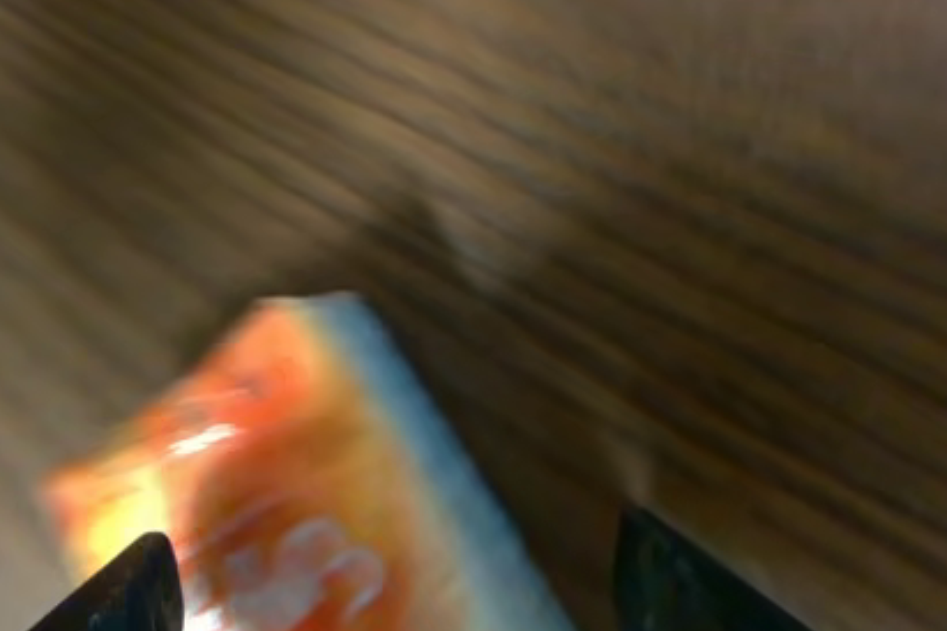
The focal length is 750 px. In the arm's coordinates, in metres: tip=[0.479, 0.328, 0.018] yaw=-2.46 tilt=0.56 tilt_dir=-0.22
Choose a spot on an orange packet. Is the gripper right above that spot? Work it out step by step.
Orange packet: pixel (293, 480)
Where the gripper would land: (374, 586)
Offset right in the image ≈ -0.010 m
Offset up in the image ≈ 0.013 m
Image right, in the arm's axes = (cos(yaw), sin(yaw)) = (cos(-2.46), sin(-2.46)) = (-0.777, -0.630)
Image up, in the arm's axes = (-sin(yaw), cos(yaw)) = (0.630, -0.777)
Move = offset right × image right + offset up × image up = -0.010 × (-0.777, -0.630) + 0.013 × (0.630, -0.777) = (0.016, -0.004) m
New position = tip + move = (0.479, 0.328) + (0.016, -0.004) = (0.495, 0.324) m
Length of the move = √(0.016² + (-0.004)²) = 0.016 m
Lined up (within 0.02 m)? 0.016 < 0.02, so yes
